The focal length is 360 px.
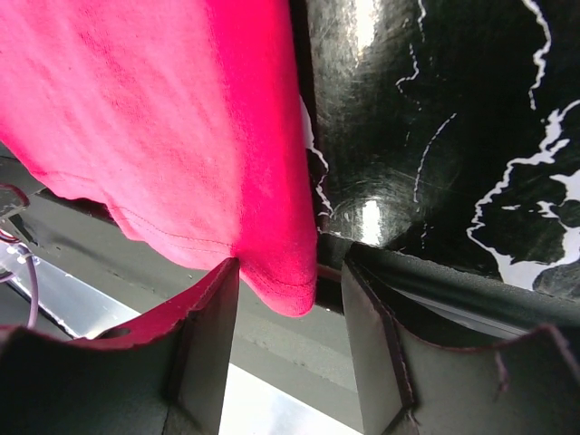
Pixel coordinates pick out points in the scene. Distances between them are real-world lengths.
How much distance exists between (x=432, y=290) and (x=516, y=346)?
91 millimetres

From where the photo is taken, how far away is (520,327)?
115 millimetres

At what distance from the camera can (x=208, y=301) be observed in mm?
98

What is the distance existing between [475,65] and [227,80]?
58 mm

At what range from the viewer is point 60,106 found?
14.4 centimetres

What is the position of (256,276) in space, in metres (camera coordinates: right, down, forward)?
(-0.015, 0.023, 0.145)

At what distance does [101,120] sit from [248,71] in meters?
0.077

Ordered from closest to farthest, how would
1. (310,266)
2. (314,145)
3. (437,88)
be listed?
(437,88) → (314,145) → (310,266)

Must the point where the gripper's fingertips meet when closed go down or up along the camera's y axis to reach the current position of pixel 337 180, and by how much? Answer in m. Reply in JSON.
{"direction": "up", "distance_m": 0.031}

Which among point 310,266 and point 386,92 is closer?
point 386,92

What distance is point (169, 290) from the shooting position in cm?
23.4

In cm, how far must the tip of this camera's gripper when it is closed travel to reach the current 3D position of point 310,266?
2.1

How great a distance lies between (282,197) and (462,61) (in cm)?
5.9

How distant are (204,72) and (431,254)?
0.080 m

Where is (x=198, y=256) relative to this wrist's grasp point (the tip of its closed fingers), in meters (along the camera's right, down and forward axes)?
(-0.041, -0.003, 0.011)

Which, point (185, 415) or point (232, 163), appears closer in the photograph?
point (185, 415)

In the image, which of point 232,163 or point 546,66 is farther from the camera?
point 232,163

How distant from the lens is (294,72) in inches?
3.38

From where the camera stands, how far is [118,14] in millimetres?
97

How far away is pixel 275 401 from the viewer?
267 millimetres

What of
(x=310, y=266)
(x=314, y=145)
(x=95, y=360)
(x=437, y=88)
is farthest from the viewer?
(x=310, y=266)

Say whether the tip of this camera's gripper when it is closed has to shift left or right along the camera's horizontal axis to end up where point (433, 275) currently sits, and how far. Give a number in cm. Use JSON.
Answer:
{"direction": "right", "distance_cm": 5.0}

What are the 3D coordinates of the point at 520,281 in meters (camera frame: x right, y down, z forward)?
(0.059, 0.016, 0.091)

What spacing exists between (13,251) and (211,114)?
482 mm

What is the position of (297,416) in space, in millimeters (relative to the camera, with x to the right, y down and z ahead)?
(3, 145, 262)

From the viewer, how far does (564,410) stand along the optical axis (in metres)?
0.033

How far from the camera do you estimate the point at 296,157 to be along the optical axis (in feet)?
0.325
